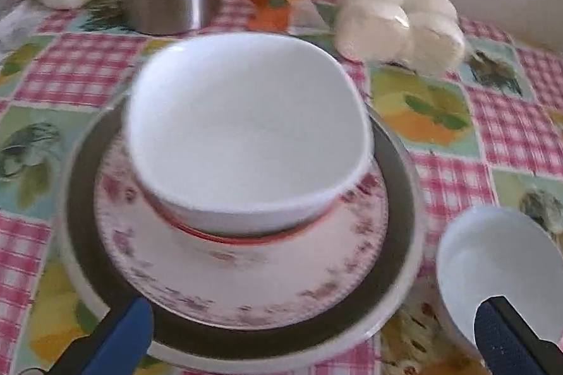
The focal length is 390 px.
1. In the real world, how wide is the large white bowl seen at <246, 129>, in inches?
Around 4.3 in across.
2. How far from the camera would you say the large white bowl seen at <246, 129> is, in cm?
Roughly 23.5 cm from the viewpoint.
